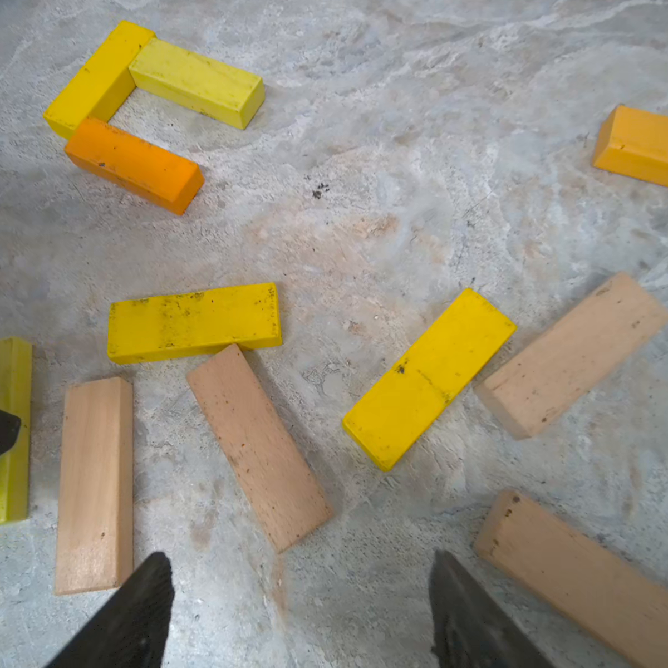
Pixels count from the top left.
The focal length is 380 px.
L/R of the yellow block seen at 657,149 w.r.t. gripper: Right.
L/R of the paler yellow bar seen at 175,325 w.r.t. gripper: Left.
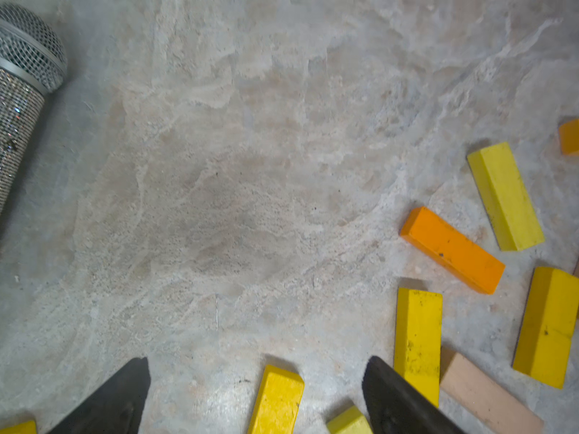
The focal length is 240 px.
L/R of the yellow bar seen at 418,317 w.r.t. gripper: Right.
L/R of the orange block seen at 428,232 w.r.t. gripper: Right.
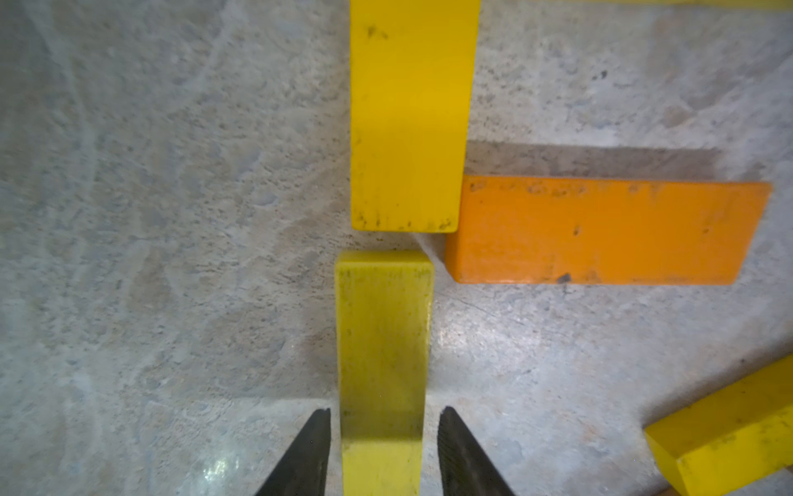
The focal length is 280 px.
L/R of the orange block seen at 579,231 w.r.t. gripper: Right.
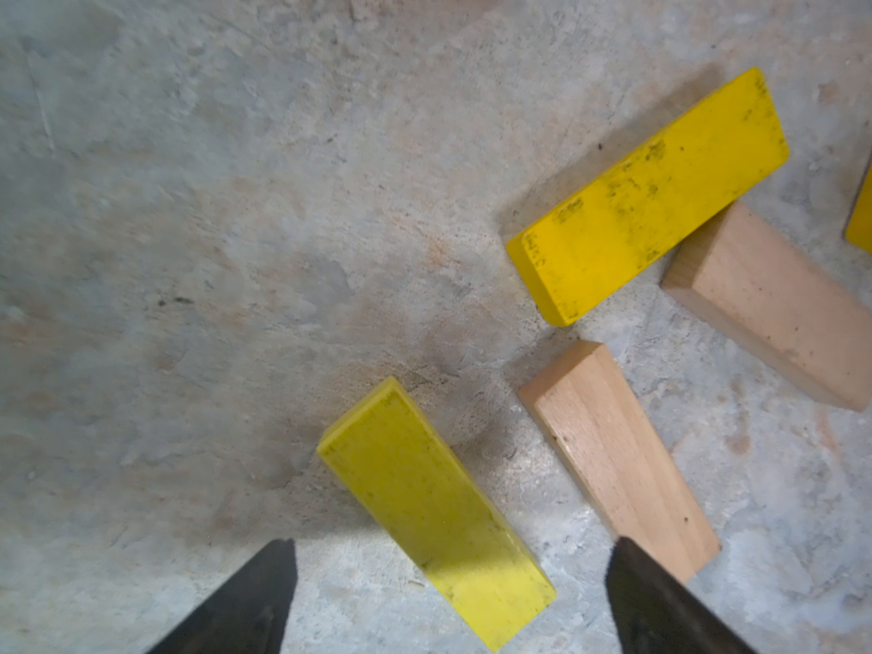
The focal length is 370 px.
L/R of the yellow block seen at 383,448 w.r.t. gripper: Left.
